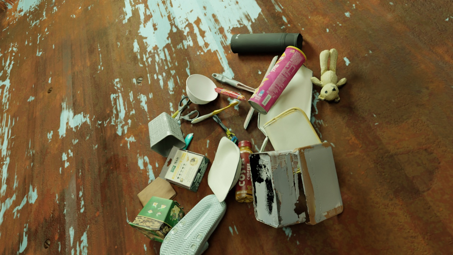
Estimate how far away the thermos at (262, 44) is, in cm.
112.3
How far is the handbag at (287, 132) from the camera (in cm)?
88.5
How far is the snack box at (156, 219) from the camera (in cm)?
95.5
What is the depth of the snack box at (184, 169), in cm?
102.7
